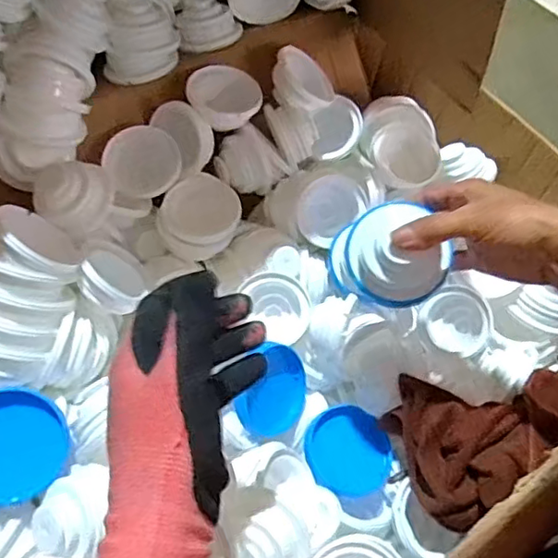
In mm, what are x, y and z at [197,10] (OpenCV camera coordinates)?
(-84, -277, 608)

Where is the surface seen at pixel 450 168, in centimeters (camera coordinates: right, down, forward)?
(17.9, -11.5, 61.6)

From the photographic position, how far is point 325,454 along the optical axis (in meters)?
0.536

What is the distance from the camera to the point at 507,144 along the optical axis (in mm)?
607

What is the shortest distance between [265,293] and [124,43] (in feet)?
0.897

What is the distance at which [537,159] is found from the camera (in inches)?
23.10

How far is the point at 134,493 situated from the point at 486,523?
0.246 metres

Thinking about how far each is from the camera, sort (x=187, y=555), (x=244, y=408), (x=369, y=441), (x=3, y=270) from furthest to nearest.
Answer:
(x=369, y=441) > (x=244, y=408) > (x=3, y=270) > (x=187, y=555)

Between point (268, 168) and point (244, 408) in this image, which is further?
point (268, 168)

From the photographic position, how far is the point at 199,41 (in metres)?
0.604

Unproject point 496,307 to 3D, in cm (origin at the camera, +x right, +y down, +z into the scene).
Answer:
(21.5, 2.8, 58.2)

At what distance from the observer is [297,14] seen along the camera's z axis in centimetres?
63.0

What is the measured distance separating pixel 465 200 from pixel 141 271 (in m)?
0.285

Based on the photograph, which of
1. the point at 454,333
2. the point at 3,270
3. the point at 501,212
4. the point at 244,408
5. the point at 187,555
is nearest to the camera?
the point at 187,555

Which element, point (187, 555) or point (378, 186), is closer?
point (187, 555)

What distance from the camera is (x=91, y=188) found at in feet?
1.673

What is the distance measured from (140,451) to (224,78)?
0.427 m

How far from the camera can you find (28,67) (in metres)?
0.497

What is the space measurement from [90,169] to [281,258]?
7.61 inches

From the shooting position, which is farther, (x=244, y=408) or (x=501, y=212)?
(x=244, y=408)

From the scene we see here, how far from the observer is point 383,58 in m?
0.665

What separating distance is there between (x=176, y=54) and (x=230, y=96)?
73 mm

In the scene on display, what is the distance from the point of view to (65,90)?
505 mm
